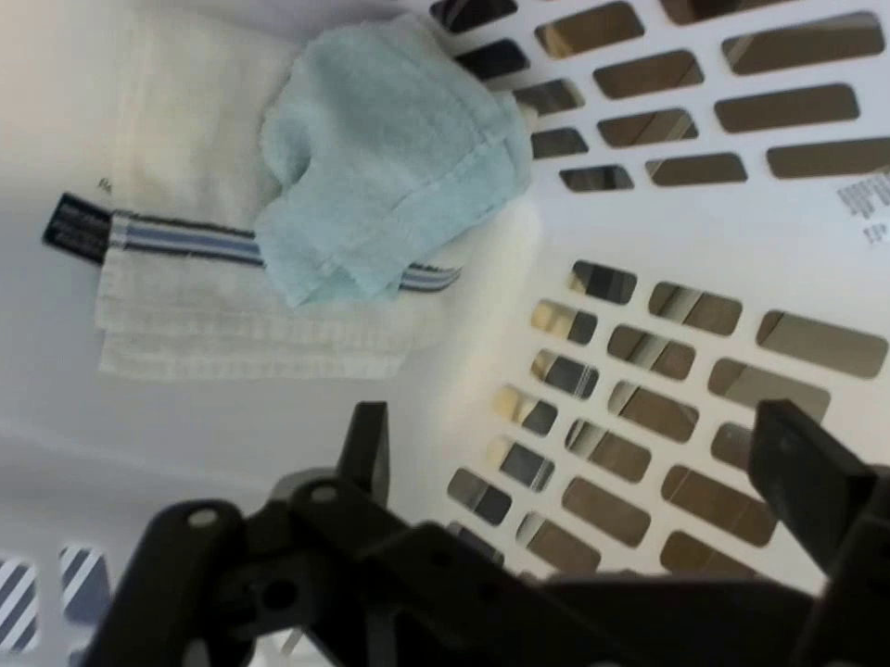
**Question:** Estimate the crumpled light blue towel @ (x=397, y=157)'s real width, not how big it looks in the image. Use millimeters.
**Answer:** approximately 137 mm

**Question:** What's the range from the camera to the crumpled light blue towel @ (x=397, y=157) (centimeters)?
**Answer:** approximately 32.9 cm

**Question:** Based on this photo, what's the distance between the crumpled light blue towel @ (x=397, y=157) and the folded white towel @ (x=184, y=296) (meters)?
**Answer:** approximately 0.129 m

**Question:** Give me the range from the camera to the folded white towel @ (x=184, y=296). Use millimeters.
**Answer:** approximately 345 mm

